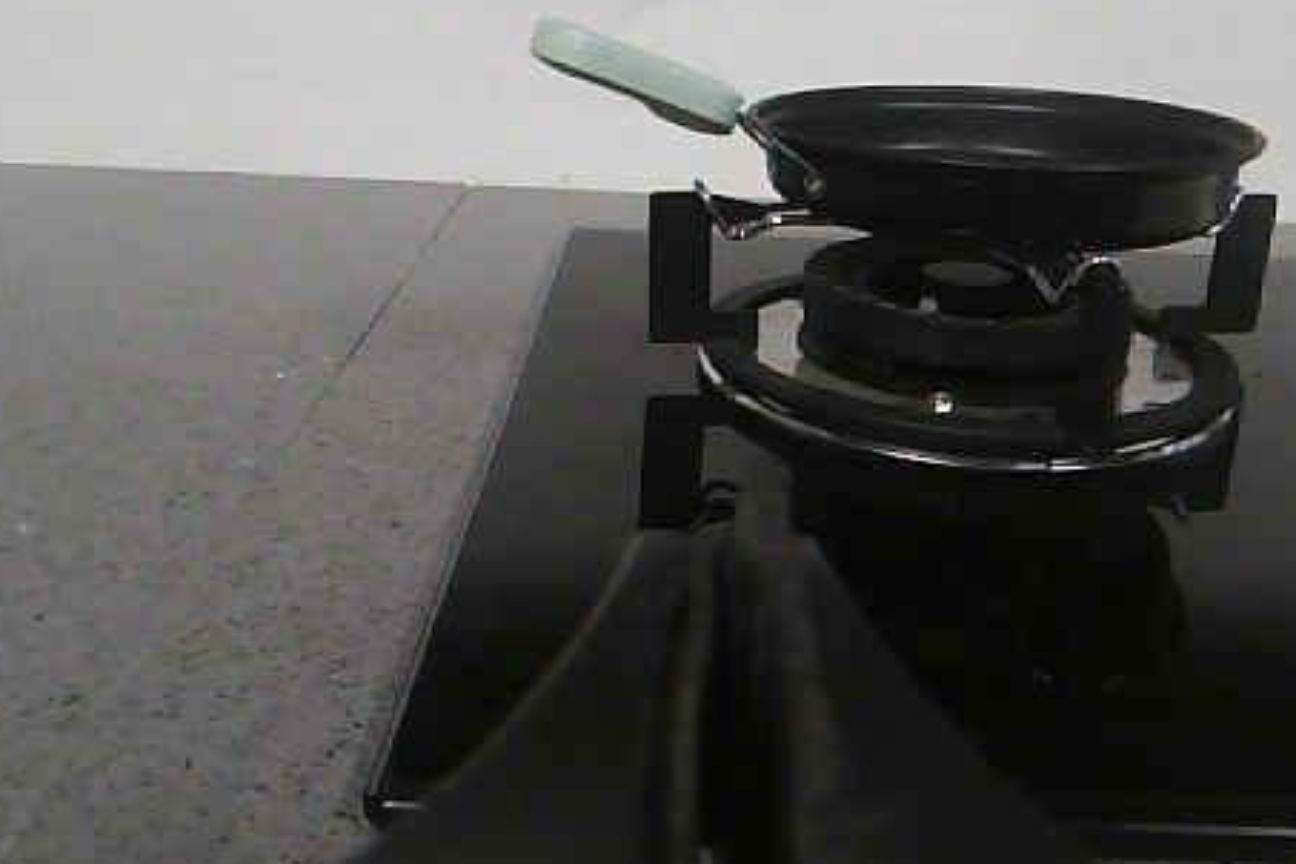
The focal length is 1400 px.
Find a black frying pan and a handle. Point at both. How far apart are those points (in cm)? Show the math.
Black frying pan: at (942, 184), depth ≈ 36.7 cm
Handle: at (682, 92), depth ≈ 37.1 cm
Offset in the image plane ≈ 7.3 cm
Depth offset = 37.1 − 36.7 = 0.4 cm
Straight-line distance = √(offset in the image plane² + depth offset²) = √(7.3² + 0.4²) = 7.3 cm
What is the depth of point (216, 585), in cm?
32.6
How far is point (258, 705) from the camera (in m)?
0.28
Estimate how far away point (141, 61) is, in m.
0.70
